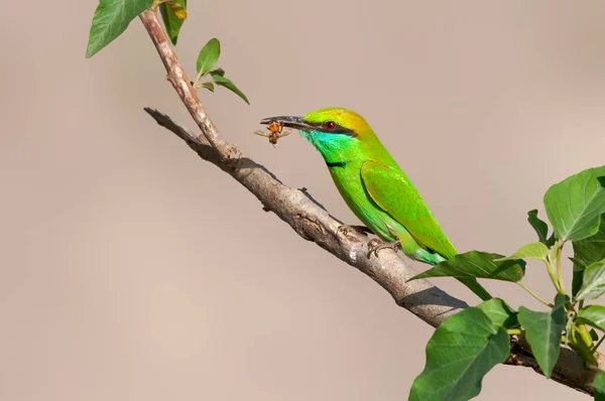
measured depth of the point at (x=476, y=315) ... 44.5 cm
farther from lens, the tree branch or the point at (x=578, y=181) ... the tree branch
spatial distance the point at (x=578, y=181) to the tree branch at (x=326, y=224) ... 13.7 cm
